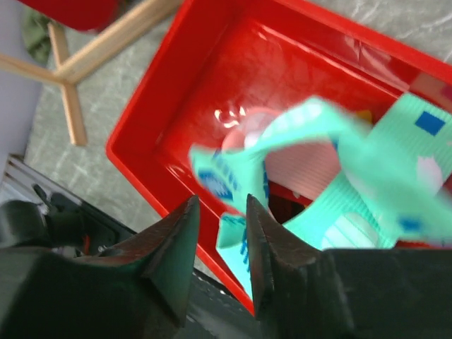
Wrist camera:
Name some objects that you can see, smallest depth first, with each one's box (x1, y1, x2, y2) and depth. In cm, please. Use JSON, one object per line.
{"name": "red container", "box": [107, 0, 452, 312], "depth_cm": 40.9}
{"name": "wooden stand", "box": [0, 0, 182, 145], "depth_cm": 52.0}
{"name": "green cloth", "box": [21, 6, 52, 65], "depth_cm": 58.6}

